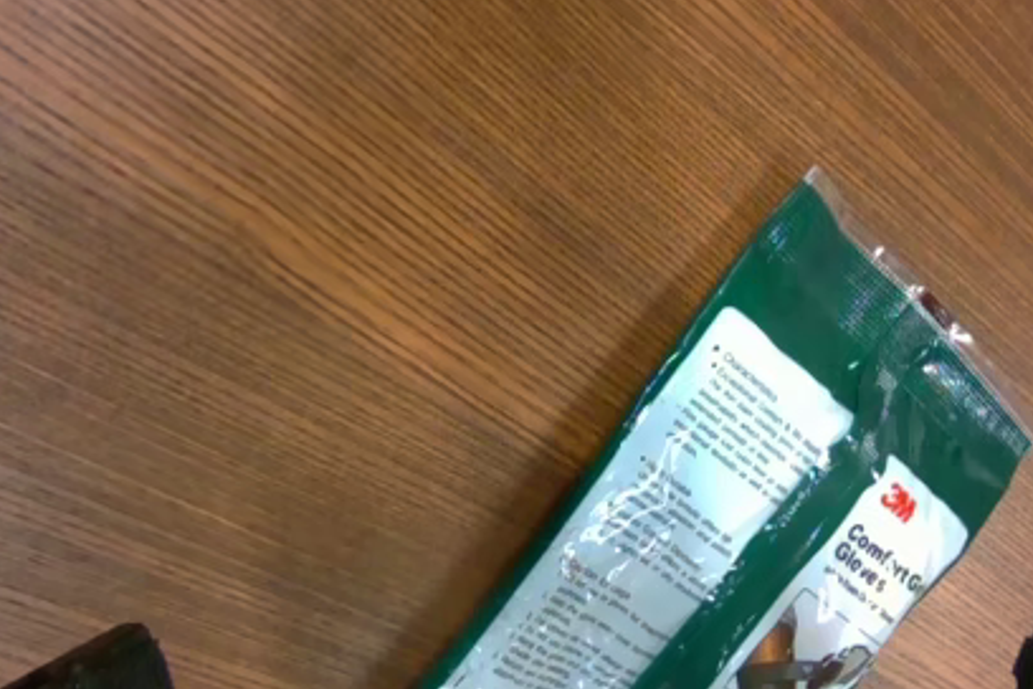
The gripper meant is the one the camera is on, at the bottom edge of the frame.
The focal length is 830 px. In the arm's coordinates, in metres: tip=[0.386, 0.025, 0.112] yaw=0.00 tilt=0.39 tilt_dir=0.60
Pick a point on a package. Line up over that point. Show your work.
Package: at (783, 500)
Spot straight below the gripper: (433, 399)
Error right in the image ≈ 0.095 m
Error up in the image ≈ -0.033 m
Image right, in the arm's axes = (cos(yaw), sin(yaw)) = (cos(0.00), sin(0.00)) = (1.000, 0.000)
Image up, in the arm's axes = (-sin(yaw), cos(yaw)) = (0.000, 1.000)
Move = error right · image right + error up · image up = 0.095 · (1.000, 0.000) + (-0.033) · (0.000, 1.000) = (0.095, -0.033) m
Goal = tip + move = (0.386, 0.025) + (0.095, -0.033) = (0.481, -0.008) m
Length of the move = √(0.095² + (-0.033)²) = 0.101 m
Lined up to begin with (within 0.02 m)? 0.101 ≥ 0.02, so no
